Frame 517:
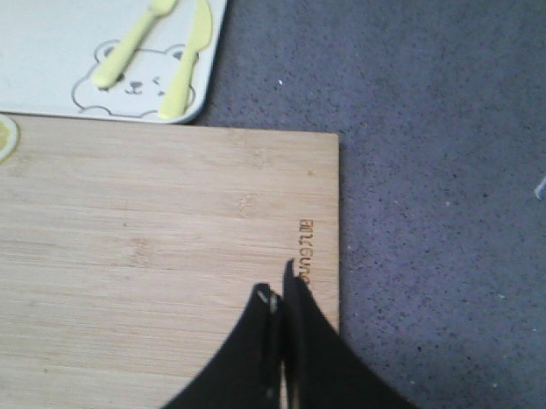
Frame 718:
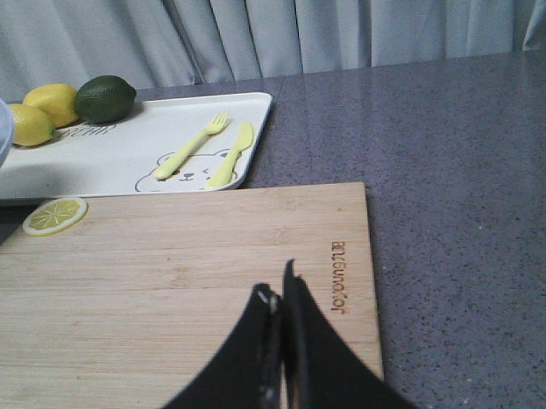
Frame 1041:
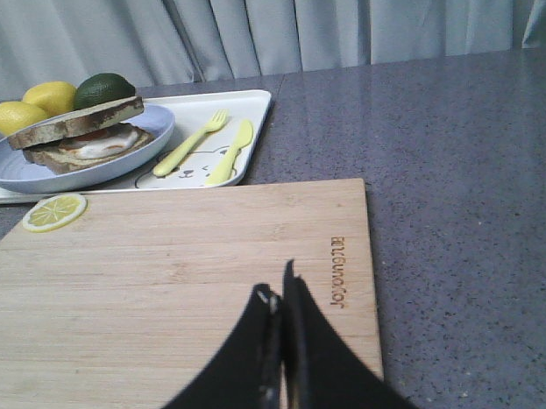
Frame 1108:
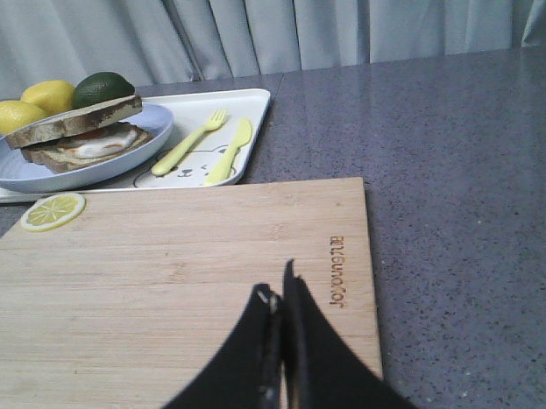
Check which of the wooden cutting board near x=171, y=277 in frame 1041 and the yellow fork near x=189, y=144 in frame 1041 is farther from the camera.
It would be the yellow fork.
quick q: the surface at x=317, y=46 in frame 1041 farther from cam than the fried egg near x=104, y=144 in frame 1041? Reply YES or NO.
YES
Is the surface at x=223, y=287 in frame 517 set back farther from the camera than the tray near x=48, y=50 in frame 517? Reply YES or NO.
NO
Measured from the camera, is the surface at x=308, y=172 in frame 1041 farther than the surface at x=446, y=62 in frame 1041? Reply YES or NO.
NO
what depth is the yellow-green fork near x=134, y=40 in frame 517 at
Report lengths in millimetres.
That's 432 mm.
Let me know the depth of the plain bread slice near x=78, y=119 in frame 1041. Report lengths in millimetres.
Looks like 461 mm.
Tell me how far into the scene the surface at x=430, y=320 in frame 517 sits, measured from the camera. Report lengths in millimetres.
About 300 mm.
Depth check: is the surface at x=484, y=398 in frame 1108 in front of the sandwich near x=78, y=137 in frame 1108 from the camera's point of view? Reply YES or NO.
YES
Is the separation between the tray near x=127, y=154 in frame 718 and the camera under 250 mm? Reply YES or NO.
NO
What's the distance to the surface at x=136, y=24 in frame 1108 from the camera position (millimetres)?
I'd say 720 mm.
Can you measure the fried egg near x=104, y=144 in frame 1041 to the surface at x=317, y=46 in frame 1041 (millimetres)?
The distance is about 390 mm.
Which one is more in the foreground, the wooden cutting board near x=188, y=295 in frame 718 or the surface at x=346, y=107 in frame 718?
The wooden cutting board near x=188, y=295 in frame 718 is in front.
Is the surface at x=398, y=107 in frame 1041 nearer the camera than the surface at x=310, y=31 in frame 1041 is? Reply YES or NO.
YES
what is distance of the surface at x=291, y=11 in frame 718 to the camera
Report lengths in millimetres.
Its depth is about 671 mm.
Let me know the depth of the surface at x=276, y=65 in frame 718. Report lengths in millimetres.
The surface at x=276, y=65 in frame 718 sits about 724 mm away.
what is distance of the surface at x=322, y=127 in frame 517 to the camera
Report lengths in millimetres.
About 389 mm from the camera.
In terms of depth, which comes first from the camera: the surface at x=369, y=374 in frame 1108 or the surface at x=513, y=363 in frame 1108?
It looks like the surface at x=369, y=374 in frame 1108 is nearer.
